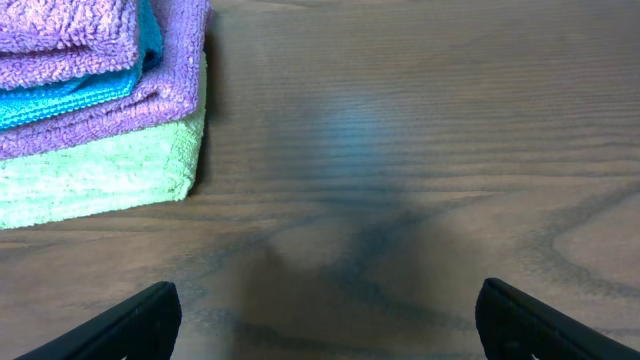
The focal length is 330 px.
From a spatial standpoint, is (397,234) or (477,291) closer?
(477,291)

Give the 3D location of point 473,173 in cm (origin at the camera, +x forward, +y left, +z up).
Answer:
(20.1, -9.4, 0.5)

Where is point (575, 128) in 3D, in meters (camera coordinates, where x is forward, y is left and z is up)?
(0.217, -0.171, 0.035)

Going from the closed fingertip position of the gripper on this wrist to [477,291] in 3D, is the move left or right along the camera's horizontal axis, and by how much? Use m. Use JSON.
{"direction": "right", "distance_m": 0.042}

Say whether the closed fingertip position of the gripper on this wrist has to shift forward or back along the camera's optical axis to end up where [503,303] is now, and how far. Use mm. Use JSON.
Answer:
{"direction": "back", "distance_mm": 20}

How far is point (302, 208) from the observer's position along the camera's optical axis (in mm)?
190

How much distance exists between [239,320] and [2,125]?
14.3cm

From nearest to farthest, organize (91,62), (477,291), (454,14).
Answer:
(477,291), (91,62), (454,14)

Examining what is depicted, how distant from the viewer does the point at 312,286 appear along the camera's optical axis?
0.171m

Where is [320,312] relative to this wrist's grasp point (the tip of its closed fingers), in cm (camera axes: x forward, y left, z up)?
(7.1, 0.0, -3.4)

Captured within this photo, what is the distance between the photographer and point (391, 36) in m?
0.254

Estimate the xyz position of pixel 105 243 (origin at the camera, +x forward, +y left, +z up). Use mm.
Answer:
(180, 121, -35)

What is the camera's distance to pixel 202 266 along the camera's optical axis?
175 millimetres

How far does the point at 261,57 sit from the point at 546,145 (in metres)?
0.207

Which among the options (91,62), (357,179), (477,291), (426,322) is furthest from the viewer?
(357,179)

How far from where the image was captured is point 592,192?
19.6 cm

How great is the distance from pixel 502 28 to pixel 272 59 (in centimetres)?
18.6

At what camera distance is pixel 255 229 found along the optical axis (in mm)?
185

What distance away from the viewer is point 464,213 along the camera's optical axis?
0.190m

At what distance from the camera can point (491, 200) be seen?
193 millimetres

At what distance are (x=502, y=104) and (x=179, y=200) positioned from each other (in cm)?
22.3

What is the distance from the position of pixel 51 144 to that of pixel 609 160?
33.0cm

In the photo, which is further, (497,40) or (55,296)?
(497,40)

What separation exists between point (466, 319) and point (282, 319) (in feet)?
0.308

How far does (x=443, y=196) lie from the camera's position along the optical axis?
19.4 cm

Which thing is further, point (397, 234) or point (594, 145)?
point (594, 145)

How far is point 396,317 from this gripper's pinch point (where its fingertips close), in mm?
87
